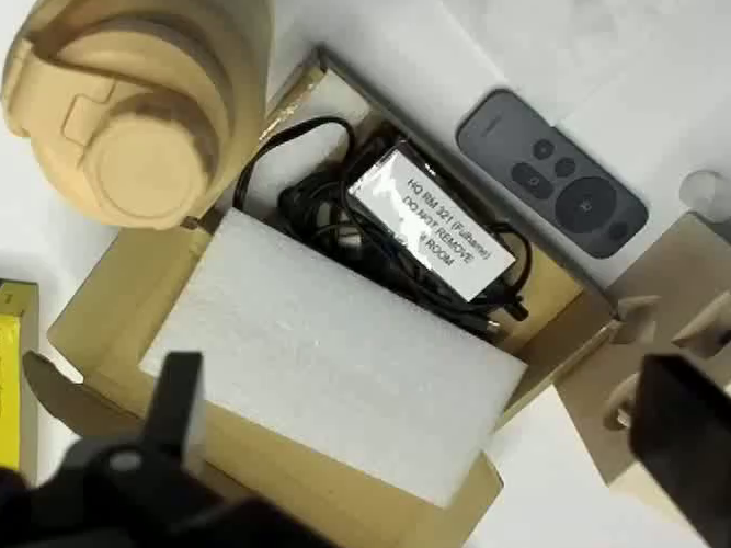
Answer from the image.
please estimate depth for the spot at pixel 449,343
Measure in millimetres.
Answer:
509
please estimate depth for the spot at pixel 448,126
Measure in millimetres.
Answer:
520
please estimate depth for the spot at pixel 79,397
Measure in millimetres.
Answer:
454
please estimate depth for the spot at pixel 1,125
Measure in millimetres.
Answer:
491
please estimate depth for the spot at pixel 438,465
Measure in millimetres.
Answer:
515
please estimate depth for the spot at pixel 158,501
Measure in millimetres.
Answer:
102
